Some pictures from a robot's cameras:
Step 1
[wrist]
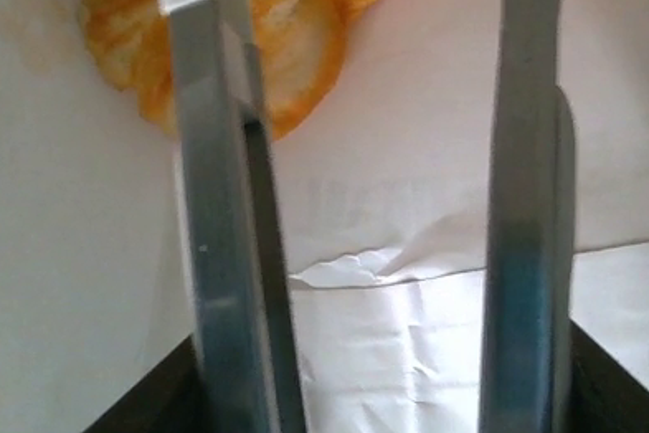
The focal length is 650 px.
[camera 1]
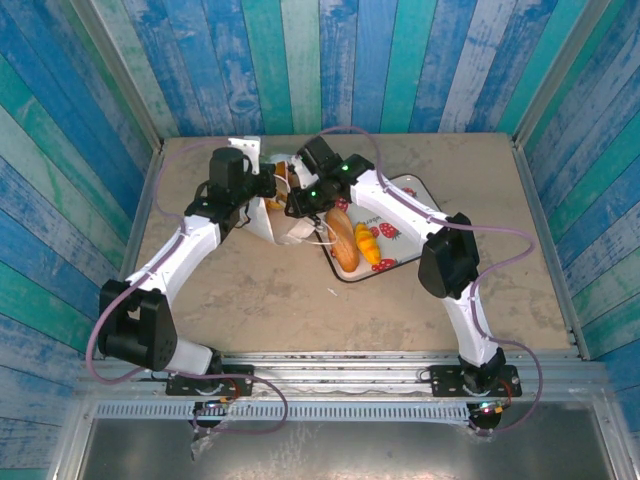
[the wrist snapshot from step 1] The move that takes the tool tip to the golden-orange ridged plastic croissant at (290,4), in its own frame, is 2.7 cm to the left, 1.9 cm up and 10.4 cm forward.
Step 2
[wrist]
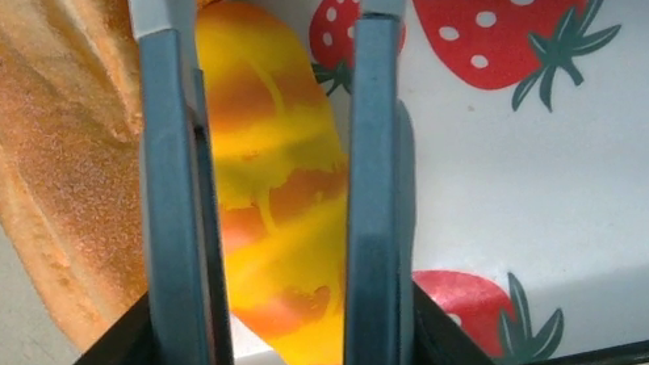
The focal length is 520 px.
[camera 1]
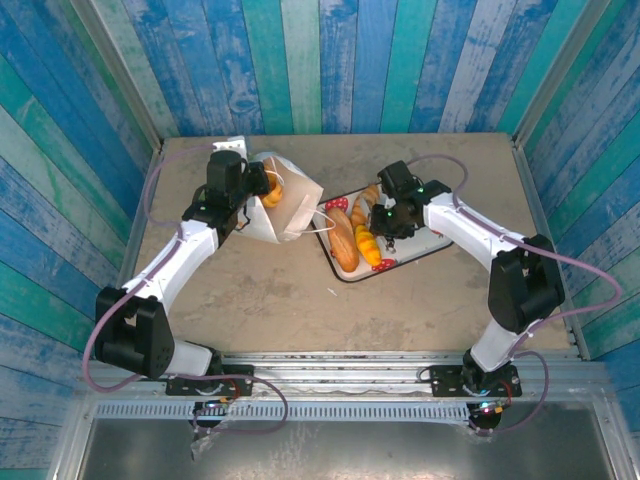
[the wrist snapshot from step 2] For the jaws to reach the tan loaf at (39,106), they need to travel 7.3 cm to the left, 0.8 cm up and 6.8 cm forward.
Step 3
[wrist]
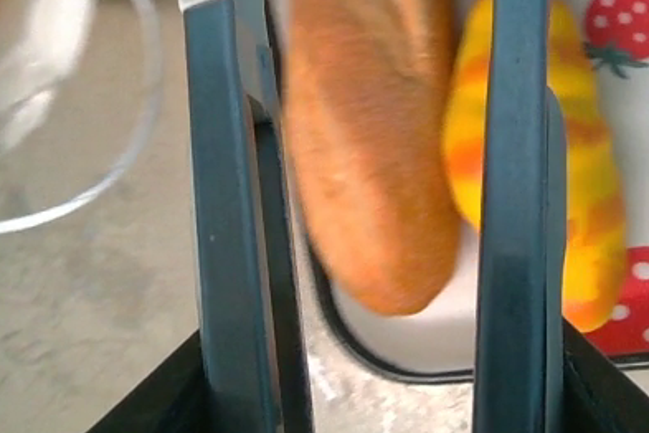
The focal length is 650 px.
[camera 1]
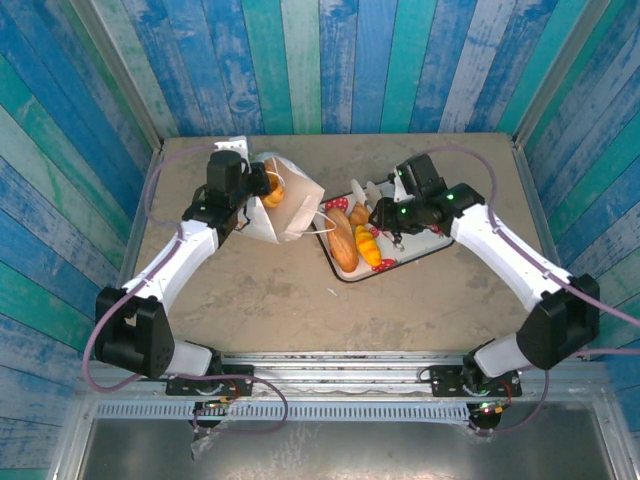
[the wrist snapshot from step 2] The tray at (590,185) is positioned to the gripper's right.
